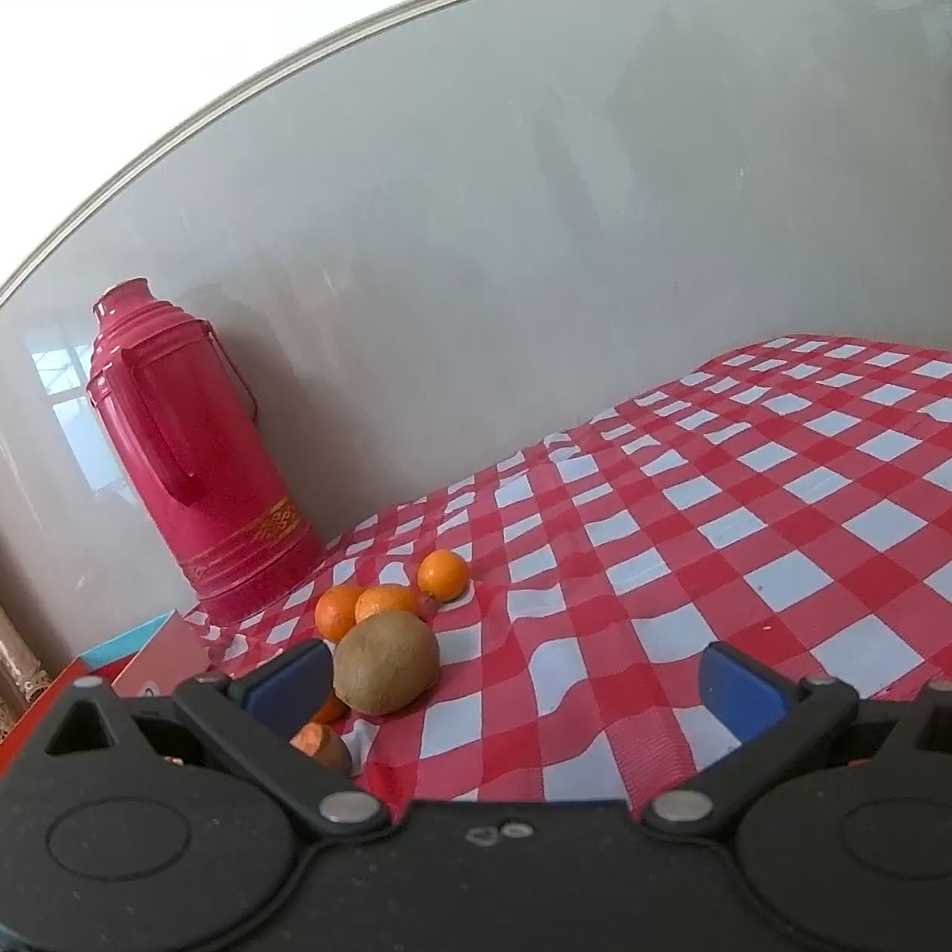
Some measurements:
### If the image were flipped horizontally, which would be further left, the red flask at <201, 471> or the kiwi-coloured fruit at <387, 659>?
the kiwi-coloured fruit

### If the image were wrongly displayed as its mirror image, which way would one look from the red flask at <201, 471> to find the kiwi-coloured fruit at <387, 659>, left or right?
left

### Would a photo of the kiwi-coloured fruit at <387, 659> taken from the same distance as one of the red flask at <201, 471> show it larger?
no

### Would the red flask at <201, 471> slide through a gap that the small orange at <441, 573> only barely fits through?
no

